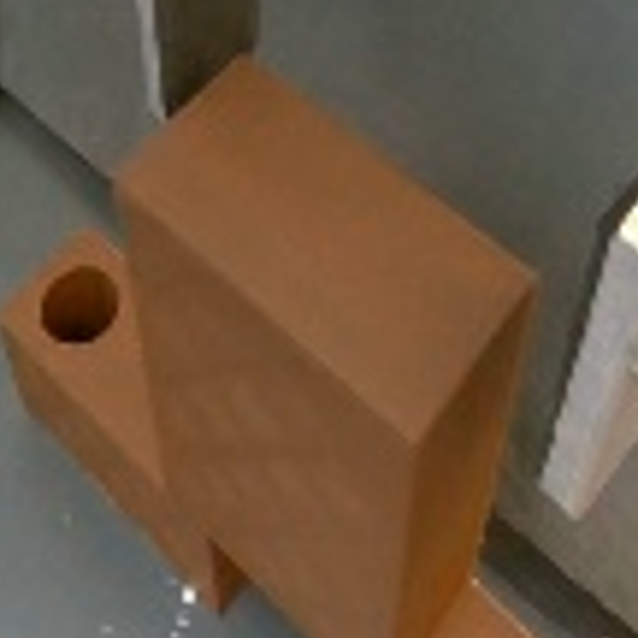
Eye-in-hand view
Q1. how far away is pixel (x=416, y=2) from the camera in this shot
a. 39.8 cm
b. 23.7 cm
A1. b.

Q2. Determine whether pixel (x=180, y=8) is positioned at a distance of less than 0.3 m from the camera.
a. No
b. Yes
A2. b.

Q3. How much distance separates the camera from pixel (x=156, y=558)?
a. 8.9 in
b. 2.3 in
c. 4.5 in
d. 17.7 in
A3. a.

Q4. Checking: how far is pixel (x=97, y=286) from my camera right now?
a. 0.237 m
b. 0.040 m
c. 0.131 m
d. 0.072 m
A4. a.

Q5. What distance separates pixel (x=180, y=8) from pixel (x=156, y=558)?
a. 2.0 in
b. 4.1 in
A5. b.

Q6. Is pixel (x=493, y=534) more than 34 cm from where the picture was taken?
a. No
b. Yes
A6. a.

